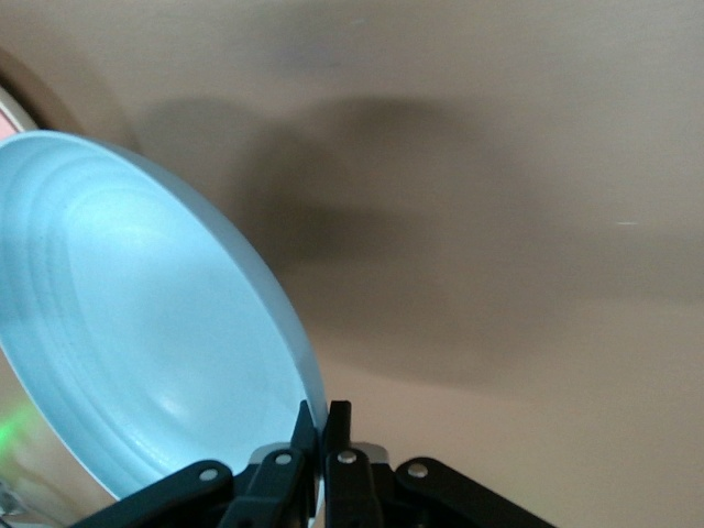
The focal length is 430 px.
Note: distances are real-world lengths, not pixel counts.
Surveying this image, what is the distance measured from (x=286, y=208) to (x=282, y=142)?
0.147 feet

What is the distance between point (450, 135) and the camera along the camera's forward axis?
23.2cm

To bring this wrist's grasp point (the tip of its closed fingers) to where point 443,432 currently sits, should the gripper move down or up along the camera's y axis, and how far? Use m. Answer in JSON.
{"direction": "down", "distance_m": 0.082}

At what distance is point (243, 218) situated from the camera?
11.83 inches

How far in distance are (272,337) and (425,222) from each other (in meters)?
0.135

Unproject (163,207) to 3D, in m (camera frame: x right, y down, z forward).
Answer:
(-0.071, -0.022, 0.158)

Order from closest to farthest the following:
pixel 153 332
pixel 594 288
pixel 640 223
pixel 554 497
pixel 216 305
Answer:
1. pixel 216 305
2. pixel 153 332
3. pixel 640 223
4. pixel 594 288
5. pixel 554 497

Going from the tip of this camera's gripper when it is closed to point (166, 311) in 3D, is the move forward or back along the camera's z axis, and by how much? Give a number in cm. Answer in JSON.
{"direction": "forward", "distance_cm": 2.1}

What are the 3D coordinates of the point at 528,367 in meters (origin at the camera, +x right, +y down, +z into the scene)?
(0.122, 0.072, 0.299)

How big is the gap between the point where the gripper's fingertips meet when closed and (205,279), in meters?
0.072

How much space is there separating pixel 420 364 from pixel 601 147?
19.2 centimetres

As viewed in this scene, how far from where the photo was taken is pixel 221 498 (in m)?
0.105

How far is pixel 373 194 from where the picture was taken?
263mm

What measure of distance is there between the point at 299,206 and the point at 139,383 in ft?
0.461

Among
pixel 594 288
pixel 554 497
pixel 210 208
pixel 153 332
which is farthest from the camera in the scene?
pixel 554 497

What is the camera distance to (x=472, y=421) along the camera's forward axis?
1.126 feet

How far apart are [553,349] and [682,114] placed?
15.5cm

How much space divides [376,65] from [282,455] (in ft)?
0.634

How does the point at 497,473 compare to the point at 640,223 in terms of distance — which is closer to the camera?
the point at 640,223

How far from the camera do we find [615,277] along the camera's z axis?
246 millimetres

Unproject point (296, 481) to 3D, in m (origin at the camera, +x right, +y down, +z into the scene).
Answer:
(-0.015, 0.055, 0.107)

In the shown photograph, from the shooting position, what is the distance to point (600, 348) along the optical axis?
0.274m

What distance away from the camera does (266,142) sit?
26.5 centimetres

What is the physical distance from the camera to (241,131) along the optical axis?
266mm

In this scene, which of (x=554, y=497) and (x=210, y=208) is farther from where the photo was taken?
(x=554, y=497)

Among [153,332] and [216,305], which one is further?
[153,332]

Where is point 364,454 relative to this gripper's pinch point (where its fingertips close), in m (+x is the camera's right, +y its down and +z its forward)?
(0.014, -0.007, -0.045)
